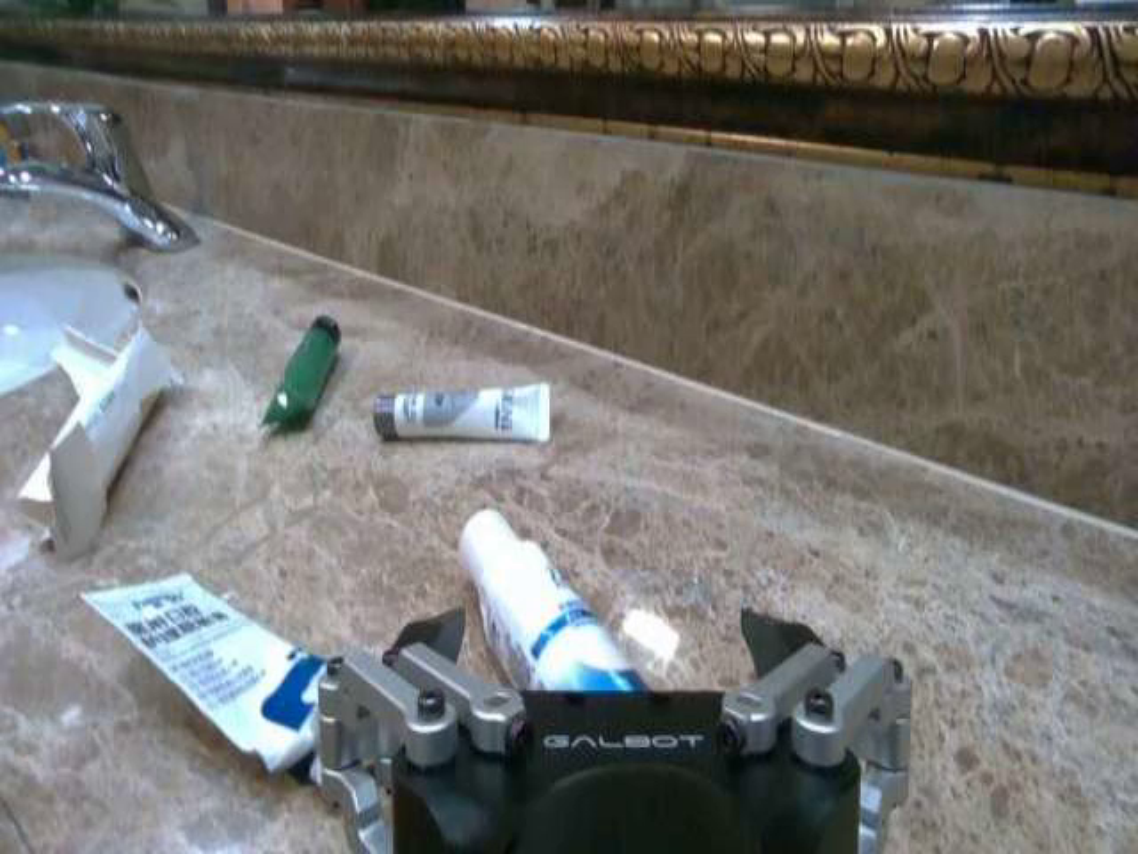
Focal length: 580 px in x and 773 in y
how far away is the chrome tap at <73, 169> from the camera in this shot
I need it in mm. 649 mm
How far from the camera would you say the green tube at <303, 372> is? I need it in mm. 417 mm
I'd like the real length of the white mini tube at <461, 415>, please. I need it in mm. 115 mm
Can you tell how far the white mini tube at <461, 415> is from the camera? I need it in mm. 378 mm
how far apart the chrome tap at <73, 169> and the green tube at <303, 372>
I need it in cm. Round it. 48 cm
